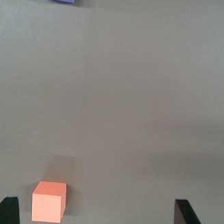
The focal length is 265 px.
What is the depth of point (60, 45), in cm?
54.2
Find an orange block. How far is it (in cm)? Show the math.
Position in the image: (48, 201)
Edges: (47, 222), (50, 182)
Size in the image = sqrt((50 - 47)^2 + (222 - 182)^2) = 40 px
Real size ≈ 8.3 cm
Distance from the camera = focal length * real size / size in the image = 265 * 8.3 / 40 = 55.0 cm
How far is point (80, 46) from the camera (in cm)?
54.2
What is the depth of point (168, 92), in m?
0.562
